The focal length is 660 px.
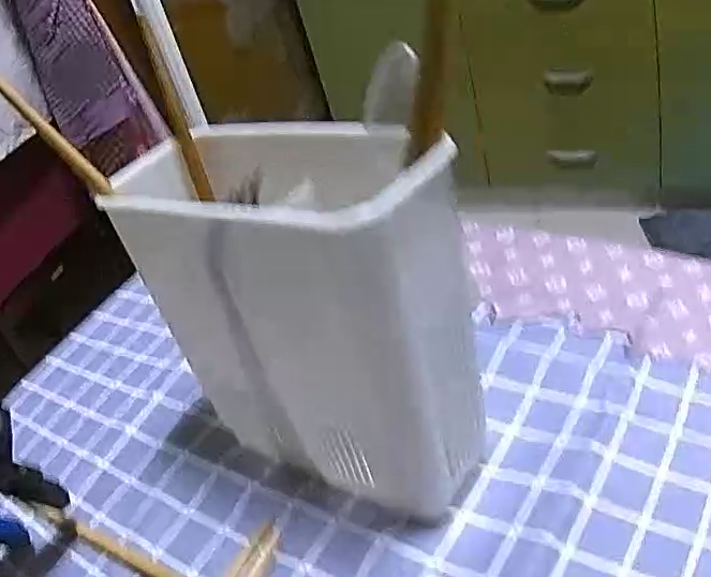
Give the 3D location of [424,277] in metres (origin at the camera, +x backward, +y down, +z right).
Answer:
(-0.215, -0.004, 0.022)

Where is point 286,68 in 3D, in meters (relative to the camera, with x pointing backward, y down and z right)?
(-1.636, -0.575, -0.170)

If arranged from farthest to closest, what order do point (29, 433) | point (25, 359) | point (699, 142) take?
point (699, 142)
point (25, 359)
point (29, 433)

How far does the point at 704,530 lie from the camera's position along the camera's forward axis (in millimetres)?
238

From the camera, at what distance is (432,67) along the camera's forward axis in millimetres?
201

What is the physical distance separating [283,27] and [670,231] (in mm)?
1120

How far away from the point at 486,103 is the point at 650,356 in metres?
1.437

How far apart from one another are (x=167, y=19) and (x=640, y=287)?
3.520 feet

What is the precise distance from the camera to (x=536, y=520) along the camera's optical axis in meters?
0.263

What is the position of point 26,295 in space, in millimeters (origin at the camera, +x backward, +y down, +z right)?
(-1388, -16, -748)

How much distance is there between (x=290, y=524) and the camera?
0.962 ft

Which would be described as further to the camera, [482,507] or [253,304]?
[482,507]

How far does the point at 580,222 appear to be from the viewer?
1736 millimetres

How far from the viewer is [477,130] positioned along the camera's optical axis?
1.721 metres

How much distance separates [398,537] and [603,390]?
12.8 centimetres

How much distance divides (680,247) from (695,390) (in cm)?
142.5

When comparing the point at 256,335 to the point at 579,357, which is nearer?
the point at 256,335

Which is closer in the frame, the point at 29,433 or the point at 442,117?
the point at 442,117

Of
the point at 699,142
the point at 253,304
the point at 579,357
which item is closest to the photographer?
the point at 253,304

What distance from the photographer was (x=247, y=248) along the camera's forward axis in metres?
0.216

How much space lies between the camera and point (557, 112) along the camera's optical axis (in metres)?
1.610

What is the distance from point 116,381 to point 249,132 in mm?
230

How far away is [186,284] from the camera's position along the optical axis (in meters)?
0.261
